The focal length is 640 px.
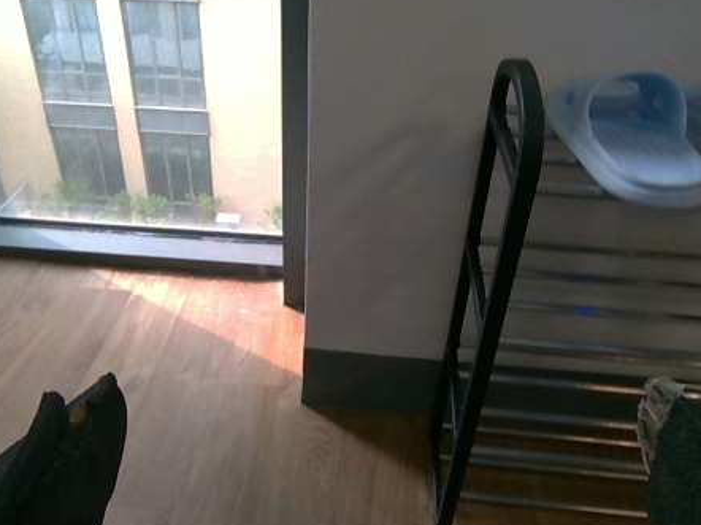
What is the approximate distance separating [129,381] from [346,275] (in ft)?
1.34

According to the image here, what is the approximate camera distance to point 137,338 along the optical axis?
0.99 m

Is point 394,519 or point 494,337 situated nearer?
point 494,337

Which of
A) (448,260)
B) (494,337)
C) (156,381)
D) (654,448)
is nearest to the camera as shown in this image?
(654,448)

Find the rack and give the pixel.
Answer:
(487, 306)

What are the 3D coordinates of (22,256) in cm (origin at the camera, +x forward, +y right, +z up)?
(122.9, -65.5, 1.3)

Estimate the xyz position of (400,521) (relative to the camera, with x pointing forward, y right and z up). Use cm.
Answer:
(75.3, 5.9, -30.8)

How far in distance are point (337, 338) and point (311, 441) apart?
16.5cm

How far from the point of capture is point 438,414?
0.80 meters

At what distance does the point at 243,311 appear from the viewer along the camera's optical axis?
3.428 feet

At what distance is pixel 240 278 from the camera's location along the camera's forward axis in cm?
113.0

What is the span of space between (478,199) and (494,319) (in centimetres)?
17.9

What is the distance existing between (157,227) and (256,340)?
0.38m

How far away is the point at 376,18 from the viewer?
55.9 centimetres

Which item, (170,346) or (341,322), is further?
(170,346)

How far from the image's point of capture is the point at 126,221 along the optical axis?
121.5 centimetres

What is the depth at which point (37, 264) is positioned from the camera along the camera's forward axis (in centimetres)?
122.5

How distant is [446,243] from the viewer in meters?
0.68
